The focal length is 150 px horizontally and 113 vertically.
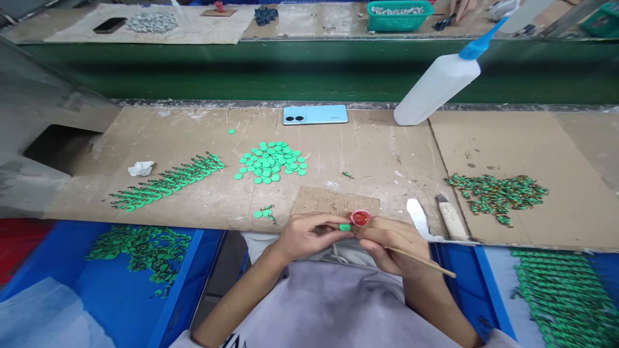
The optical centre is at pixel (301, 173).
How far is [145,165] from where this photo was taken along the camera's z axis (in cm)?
34.3

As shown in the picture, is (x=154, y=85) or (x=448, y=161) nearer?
(x=448, y=161)

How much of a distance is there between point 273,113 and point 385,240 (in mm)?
425

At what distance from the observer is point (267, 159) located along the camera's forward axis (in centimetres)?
34.9

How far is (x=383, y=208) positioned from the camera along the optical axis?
0.986ft

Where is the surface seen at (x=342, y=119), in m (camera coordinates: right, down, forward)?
(0.102, -0.179, 0.384)

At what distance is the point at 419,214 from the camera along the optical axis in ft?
0.971

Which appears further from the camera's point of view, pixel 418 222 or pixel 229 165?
pixel 229 165

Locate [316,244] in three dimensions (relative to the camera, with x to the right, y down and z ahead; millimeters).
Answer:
(23, 135, 223)

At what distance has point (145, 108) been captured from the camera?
0.427 meters

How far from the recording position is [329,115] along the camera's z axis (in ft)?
1.267

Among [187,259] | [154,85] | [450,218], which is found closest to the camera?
[450,218]

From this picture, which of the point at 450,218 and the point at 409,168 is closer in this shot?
the point at 450,218

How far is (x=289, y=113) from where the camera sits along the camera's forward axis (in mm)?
394

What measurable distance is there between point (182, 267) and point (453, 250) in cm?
71.6

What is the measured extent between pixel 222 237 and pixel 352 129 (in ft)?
1.893

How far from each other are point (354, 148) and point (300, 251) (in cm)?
29.3

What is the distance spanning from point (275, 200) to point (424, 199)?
29.8cm

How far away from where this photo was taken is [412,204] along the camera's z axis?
304mm

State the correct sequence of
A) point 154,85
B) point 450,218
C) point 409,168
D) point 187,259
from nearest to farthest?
point 450,218 → point 409,168 → point 187,259 → point 154,85

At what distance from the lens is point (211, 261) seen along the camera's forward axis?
46.2 cm

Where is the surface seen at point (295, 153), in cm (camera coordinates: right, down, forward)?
(-1.4, -6.1, 35.3)

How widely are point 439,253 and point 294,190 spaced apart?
534 millimetres
